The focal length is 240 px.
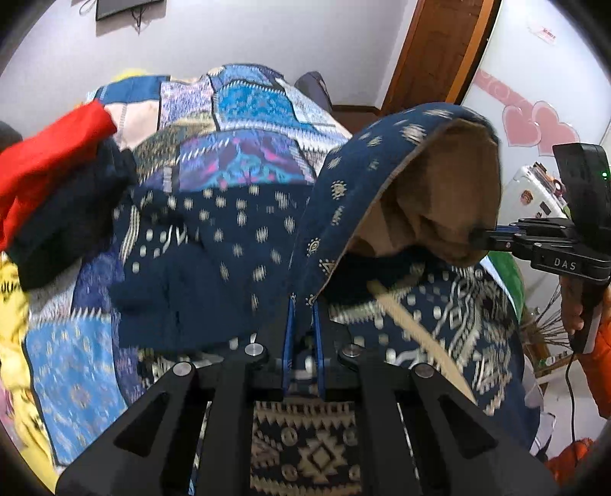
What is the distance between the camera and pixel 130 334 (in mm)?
144

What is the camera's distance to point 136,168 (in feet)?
1.014

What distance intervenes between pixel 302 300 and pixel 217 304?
0.322 ft

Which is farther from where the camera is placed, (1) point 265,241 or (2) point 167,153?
(2) point 167,153

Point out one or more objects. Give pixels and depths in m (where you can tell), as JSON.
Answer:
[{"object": "large navy garment", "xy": [229, 244], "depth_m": 0.210}, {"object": "patchwork bedspread", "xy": [244, 111], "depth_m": 0.484}, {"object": "wooden door", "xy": [438, 50]}, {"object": "white appliance", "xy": [534, 195]}]

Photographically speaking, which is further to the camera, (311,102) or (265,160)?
(311,102)

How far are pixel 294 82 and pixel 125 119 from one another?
139.4 centimetres

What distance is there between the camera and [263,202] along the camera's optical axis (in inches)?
9.19

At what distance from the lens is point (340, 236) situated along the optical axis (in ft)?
0.336

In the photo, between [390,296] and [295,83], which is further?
[295,83]

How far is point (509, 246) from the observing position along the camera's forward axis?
0.465 ft

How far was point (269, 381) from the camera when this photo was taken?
0.066 m

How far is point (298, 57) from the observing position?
1.232 m

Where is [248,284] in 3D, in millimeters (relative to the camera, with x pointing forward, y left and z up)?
(189, 48, -32)

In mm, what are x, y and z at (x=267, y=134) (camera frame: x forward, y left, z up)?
(356, 65, 186)

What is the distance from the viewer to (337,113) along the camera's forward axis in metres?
1.798

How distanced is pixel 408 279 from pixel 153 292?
0.238m

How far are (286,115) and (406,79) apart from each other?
67.44 inches
